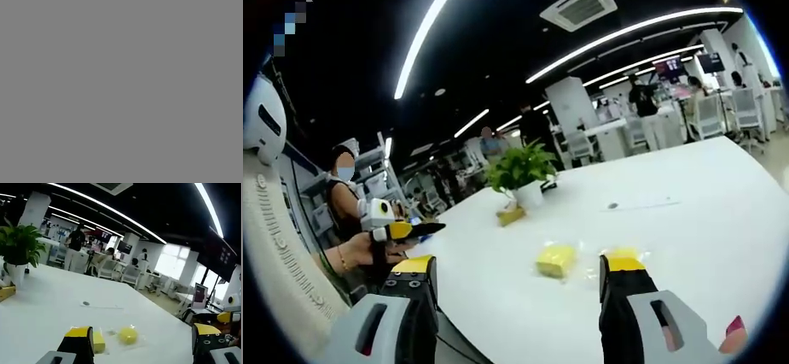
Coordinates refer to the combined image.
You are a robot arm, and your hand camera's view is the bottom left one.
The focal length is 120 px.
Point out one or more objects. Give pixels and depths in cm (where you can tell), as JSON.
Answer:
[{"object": "round block", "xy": [128, 334], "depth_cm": 42.5}, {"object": "green plant", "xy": [18, 245]}, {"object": "white table", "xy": [32, 312]}]

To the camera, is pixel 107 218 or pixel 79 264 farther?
pixel 107 218

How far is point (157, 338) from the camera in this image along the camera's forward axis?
0.491m

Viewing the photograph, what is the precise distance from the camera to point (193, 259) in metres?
4.540

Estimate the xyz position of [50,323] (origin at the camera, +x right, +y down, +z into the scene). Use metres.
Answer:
(-0.285, 0.187, 0.360)

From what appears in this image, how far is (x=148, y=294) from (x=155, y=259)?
246.6 centimetres

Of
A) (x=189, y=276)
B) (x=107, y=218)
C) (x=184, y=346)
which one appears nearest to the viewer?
(x=184, y=346)

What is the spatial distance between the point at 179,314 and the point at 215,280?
2287 mm

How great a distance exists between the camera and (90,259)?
12.212 feet

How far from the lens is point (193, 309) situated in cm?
83.3

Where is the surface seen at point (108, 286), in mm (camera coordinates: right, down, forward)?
(-117, 126, 1101)

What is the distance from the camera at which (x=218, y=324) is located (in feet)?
0.790

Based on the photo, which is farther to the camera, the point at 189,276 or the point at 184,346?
the point at 189,276

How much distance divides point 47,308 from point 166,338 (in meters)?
0.610

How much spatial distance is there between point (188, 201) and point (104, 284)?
267.6cm

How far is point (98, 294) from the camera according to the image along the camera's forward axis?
0.830 m

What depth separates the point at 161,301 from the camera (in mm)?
4005

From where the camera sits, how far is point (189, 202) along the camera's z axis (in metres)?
2.015
